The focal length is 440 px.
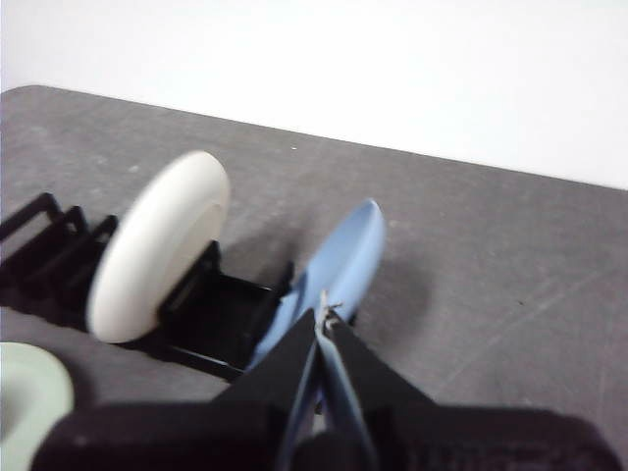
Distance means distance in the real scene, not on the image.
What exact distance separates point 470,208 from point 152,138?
0.551m

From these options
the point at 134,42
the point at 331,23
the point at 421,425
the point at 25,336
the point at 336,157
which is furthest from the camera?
the point at 134,42

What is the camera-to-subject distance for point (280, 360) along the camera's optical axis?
0.095 metres

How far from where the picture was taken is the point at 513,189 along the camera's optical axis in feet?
2.207

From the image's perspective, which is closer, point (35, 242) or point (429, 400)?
point (429, 400)

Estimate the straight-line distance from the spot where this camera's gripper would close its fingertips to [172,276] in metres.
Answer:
0.305

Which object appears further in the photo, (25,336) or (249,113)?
(249,113)

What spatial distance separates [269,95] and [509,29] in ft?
1.293

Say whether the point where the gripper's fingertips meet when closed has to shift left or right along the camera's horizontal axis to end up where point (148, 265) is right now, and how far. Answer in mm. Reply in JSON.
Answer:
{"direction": "left", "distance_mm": 136}

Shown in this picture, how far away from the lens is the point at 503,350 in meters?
0.463

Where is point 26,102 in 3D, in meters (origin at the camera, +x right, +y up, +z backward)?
(-0.591, 0.264, -0.889)

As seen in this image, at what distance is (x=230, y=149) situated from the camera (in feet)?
2.498

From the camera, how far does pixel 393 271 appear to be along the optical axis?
0.549m

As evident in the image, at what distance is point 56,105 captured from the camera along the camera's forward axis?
0.879 m

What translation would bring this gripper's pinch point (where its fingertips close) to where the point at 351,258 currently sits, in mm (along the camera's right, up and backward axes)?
(22, 8, -182)

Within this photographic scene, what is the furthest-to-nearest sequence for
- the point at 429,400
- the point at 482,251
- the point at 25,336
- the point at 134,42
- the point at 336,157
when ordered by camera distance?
the point at 134,42
the point at 336,157
the point at 482,251
the point at 25,336
the point at 429,400

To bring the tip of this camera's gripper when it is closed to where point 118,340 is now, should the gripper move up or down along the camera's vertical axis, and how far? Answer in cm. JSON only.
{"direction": "down", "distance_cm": 6.6}

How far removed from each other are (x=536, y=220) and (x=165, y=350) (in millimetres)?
505

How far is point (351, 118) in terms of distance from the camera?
0.758 meters

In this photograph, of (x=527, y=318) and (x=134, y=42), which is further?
(x=134, y=42)

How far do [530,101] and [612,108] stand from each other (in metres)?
0.107

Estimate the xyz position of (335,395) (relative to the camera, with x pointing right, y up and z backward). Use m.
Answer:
(0.003, -0.036, -0.099)

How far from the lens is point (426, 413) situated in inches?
2.25

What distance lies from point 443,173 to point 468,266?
208 millimetres

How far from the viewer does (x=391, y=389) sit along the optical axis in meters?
0.085

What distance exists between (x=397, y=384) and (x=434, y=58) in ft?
2.143

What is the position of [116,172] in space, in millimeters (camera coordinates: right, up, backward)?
(-328, 99, -711)
